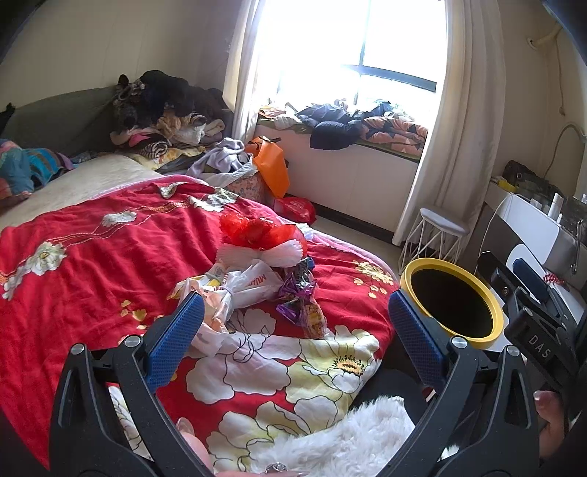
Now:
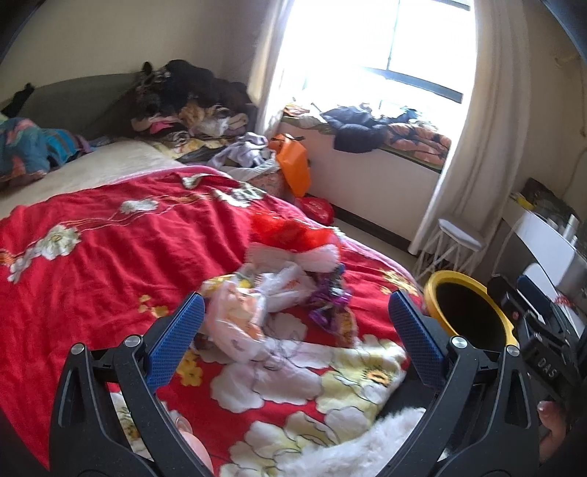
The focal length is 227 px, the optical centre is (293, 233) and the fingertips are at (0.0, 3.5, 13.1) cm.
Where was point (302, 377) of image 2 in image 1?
[270, 368]
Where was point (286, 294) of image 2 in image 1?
[252, 290]
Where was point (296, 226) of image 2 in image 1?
[261, 225]
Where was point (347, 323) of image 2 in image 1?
[314, 314]
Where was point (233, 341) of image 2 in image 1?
[198, 334]
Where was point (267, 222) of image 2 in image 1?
[234, 224]
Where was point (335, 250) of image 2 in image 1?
[297, 244]
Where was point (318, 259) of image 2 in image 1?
[282, 255]
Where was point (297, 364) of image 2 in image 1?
[265, 356]
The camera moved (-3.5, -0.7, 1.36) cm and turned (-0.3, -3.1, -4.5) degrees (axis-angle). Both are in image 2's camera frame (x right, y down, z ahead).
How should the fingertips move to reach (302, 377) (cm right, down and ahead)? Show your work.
In image 1: (270, 368)
Lens distortion: too large to triangulate
Depth ≈ 20.4 cm
Right of the camera ≈ 1.0 cm
Down from the camera ≈ 15.1 cm
From the fingertips = (right, down, depth) - fingertips = (1.0, 15.1, 20.4) - (0.0, 3.5, 13.1) = (1.0, 11.6, 7.3) cm
Between the fingers? no
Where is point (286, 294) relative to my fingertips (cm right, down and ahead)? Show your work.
In image 1: (252, 290)
Lens distortion: small
Without the rotation = (252, 290) rotated by (0.3, 3.1, 4.5) degrees = (260, 285)
Shift in x = 260 - 286 = -26 px
Pixels from centre = 260 - 293 = -33 px
Depth = (focal length × move right - pixels from centre × move ahead) / shift = (227 × (-3.5) - (-33) × 1.36) / (-26) = (-794.5 - (-44.88)) / (-26) = -749.62 / (-26) = 28.8 cm
Right of the camera ≈ -0.9 cm
Down from the camera ≈ 7.9 cm
From the fingertips = (right, down, depth) - fingertips = (-0.9, 7.9, 28.8) - (0.0, 3.5, 13.1) = (-0.9, 4.4, 15.7) cm
Between the fingers? no
